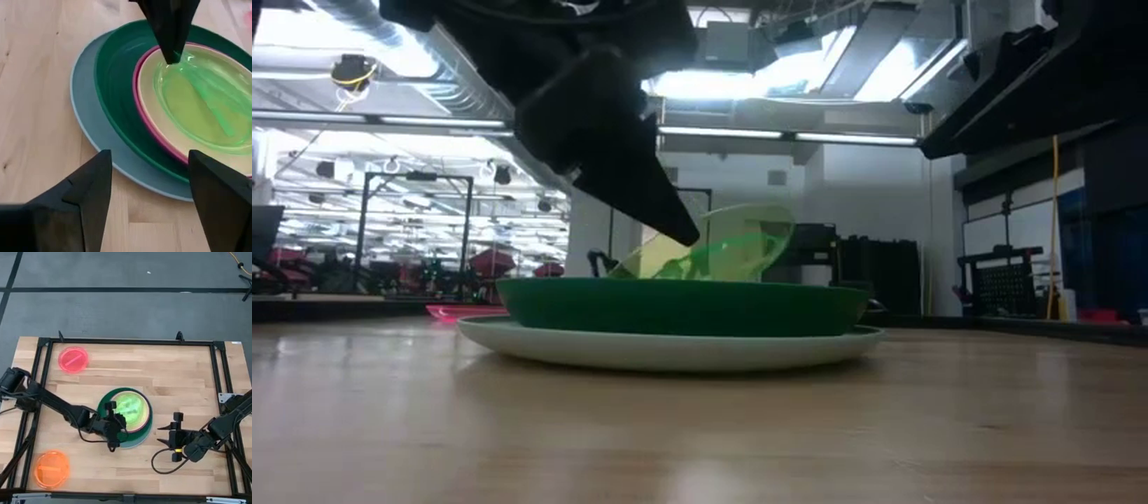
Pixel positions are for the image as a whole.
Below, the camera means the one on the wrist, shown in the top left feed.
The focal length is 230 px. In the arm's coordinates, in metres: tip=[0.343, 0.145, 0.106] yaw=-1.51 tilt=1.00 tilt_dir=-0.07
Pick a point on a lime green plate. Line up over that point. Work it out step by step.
Lime green plate: pixel (199, 115)
Going straight down, the gripper lands at: (114, 221)
Offset right in the image ~ 0.089 m
Offset up in the image ~ 0.115 m
Image right, in the arm's axes = (cos(yaw), sin(yaw)) = (cos(-1.51), sin(-1.51)) = (0.061, -0.998)
Image up, in the arm's axes = (-sin(yaw), cos(yaw)) = (0.998, 0.061)
Move = offset right * image right + offset up * image up = 0.089 * (0.061, -0.998) + 0.115 * (0.998, 0.061) = (0.120, -0.082) m
New position = tip + move = (0.343, 0.145) + (0.120, -0.082) = (0.463, 0.063) m
Distance to move = sqrt(0.120**2 + (-0.082)**2) = 0.145 m
Lined up already (within 0.02 m)? 0.145 >= 0.02, so no
